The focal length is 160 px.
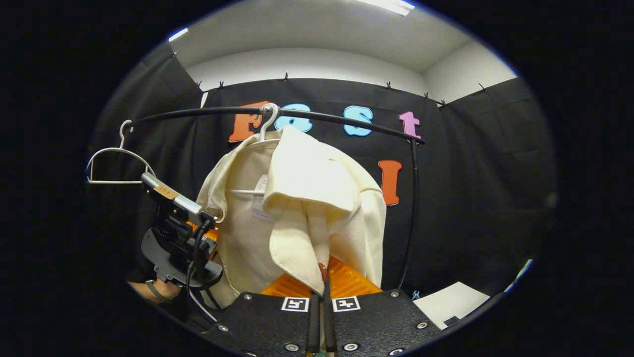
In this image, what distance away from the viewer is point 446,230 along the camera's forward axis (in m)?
0.847

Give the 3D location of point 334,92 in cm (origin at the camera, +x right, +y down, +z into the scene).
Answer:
(11.7, -72.1, 95.4)

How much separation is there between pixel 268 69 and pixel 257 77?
0.159 m

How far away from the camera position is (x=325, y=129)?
0.936 meters

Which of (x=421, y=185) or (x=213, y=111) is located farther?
(x=421, y=185)

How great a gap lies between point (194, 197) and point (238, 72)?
55.63 inches

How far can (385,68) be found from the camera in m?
1.258

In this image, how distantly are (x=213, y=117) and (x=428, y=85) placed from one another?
250.9 cm

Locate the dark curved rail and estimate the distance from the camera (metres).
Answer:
(342, 119), 0.339 metres

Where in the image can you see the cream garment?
(317, 198)

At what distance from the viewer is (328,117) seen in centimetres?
33.0

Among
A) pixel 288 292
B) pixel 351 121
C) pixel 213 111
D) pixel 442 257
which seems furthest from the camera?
pixel 442 257

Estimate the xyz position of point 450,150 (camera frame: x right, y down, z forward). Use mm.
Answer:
(1039, -283, 898)

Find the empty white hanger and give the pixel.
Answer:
[116,160]

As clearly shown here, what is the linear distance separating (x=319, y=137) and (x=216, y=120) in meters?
0.782

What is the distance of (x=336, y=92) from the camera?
0.954 meters

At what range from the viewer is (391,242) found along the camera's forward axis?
926 millimetres

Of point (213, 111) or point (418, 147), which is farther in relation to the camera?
point (418, 147)

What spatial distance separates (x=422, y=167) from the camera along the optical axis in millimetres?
910

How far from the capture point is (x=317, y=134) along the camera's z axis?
0.936 metres
